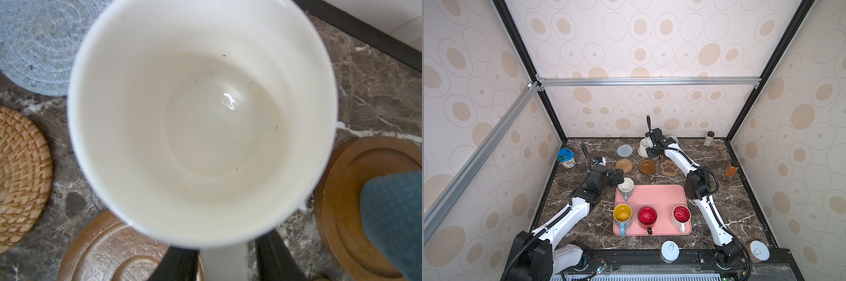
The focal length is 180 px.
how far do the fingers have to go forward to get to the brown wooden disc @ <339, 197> 3.6 centimetres
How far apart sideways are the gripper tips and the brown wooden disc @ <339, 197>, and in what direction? right 8.8 centimetres
